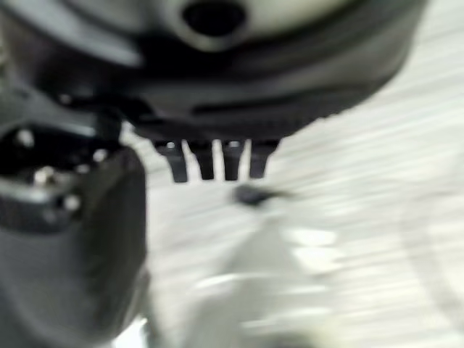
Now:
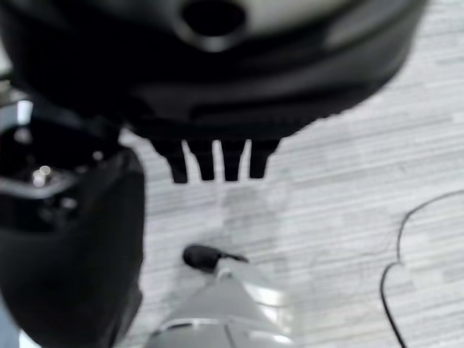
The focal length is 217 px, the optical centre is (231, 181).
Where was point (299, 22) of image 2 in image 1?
on the gripper
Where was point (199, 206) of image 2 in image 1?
hidden
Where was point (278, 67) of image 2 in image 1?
on the gripper
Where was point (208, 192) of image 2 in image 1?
hidden
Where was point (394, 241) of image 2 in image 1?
out of view
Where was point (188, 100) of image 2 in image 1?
on the gripper
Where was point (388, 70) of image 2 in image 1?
on the gripper
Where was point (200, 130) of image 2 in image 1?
on the gripper
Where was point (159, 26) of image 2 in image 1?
on the gripper
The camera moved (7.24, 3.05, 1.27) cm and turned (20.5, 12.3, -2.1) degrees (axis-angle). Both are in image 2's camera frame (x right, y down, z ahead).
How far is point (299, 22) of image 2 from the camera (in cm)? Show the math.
In image 1: it moves with the camera, so can't triangulate
Depth: about 4.7 cm
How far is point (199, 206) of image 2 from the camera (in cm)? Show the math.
In image 1: hidden, so can't triangulate
Depth: about 64.2 cm
